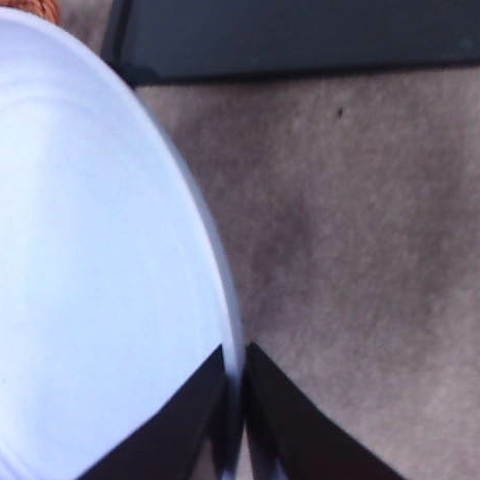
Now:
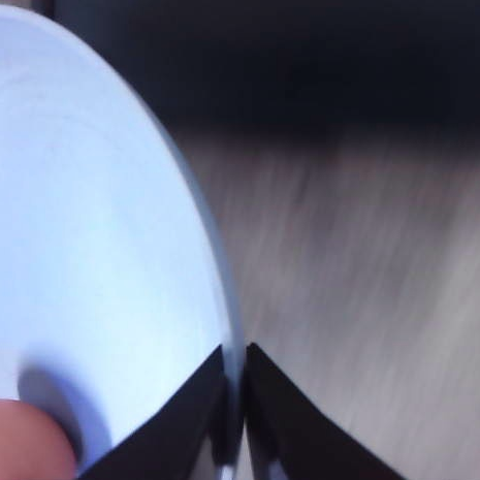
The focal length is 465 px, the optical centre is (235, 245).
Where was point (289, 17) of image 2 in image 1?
out of view
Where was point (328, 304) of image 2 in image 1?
[359, 194]
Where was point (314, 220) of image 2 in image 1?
[350, 124]
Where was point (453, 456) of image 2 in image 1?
[479, 315]
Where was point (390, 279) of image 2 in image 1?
[418, 162]
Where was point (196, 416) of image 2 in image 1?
on the gripper
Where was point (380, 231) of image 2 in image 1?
[409, 124]
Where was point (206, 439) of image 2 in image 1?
on the gripper
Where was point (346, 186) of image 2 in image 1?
[380, 92]
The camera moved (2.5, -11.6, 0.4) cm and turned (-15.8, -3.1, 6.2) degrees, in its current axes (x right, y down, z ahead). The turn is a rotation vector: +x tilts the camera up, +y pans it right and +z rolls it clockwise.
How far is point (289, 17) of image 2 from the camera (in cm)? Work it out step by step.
In image 1: out of view, so can't triangulate
Depth by eye ≈ 18.9 cm
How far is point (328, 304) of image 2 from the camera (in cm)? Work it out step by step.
In image 1: (359, 194)
Lens distortion: small
Without the rotation = (359, 194) rotated by (15.8, 3.1, -6.2) degrees = (383, 38)
Parallax in y = 38 - 304 = -266 px
Pixels from centre = 38 - 245 = -207 px
Depth = (focal length × move down - pixels from centre × move ahead) / parallax = (465 × (-11.6) - (-207) × 0.4) / (-266) = (-5394 - (-82.8)) / (-266) = -5311.2 / (-266) = 20.0 cm
